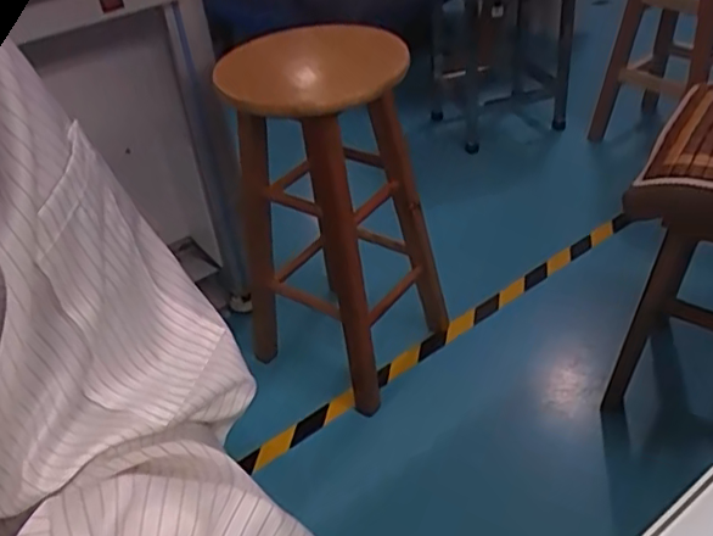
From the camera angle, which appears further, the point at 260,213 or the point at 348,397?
the point at 348,397

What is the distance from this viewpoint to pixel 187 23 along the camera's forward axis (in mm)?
1079

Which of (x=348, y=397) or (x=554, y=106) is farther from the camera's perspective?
(x=554, y=106)

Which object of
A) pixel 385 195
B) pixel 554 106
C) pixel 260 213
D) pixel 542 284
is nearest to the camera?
pixel 260 213

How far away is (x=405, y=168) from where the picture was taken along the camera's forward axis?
1.158 m

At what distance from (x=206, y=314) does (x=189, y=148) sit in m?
0.939

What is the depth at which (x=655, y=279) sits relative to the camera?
1196 mm

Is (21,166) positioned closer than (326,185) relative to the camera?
Yes

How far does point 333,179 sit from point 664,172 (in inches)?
19.31

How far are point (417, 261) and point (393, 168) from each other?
257 mm

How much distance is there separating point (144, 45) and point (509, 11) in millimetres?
1192

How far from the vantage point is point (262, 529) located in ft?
0.747

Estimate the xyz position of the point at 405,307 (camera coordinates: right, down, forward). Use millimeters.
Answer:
(103, 83, 1437)

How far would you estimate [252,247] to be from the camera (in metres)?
1.233

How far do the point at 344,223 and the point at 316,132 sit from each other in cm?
14.7

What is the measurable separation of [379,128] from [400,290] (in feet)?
1.416

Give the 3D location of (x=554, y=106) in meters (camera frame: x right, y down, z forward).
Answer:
(0.684, -0.558, 2.369)

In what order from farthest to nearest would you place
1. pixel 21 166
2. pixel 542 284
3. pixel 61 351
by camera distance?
1. pixel 542 284
2. pixel 61 351
3. pixel 21 166

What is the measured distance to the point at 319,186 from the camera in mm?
1099

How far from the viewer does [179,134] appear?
1233 millimetres

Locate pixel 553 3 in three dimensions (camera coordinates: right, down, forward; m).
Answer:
(0.509, -0.685, 1.773)

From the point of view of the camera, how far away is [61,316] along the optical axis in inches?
10.49

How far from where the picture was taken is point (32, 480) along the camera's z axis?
10.72 inches
